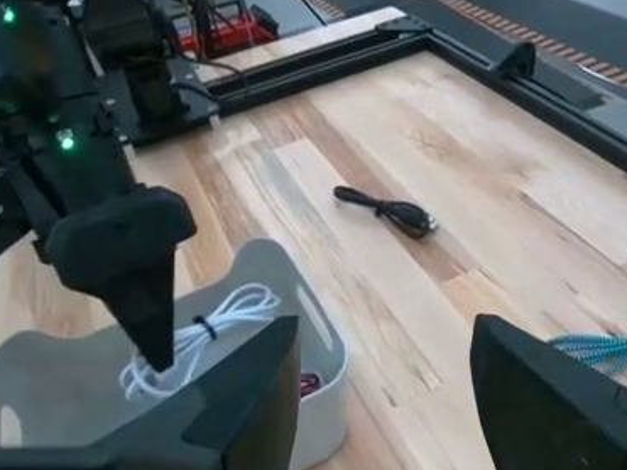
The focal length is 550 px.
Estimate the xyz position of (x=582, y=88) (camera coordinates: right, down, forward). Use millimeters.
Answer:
(1127, -613, 2232)

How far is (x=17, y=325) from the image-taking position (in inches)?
18.62

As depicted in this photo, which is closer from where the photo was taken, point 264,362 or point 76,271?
point 264,362

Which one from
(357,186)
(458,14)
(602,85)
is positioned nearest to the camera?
(357,186)

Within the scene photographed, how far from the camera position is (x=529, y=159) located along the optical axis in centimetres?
53.7

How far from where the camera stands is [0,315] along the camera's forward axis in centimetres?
48.5

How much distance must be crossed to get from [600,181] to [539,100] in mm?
135

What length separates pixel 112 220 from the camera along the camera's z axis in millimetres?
229

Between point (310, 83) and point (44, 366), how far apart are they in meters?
0.493

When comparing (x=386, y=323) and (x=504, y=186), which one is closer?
(x=386, y=323)

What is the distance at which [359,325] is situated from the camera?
417 mm

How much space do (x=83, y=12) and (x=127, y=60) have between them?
6.3 cm

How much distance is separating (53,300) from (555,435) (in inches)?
19.56

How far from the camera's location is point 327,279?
457 mm

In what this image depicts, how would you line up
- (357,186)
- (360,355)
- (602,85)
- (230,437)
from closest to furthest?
(230,437) < (360,355) < (357,186) < (602,85)

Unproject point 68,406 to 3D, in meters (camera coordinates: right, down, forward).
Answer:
(-0.167, 0.117, 0.375)

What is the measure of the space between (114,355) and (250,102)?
418 mm

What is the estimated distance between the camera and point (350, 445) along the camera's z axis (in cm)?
34.4

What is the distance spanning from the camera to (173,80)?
0.692 m

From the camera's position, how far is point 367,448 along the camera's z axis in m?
0.341

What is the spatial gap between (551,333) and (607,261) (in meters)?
0.092

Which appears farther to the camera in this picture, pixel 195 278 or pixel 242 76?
pixel 242 76

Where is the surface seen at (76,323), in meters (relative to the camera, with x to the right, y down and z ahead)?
(-0.199, 0.075, 0.464)
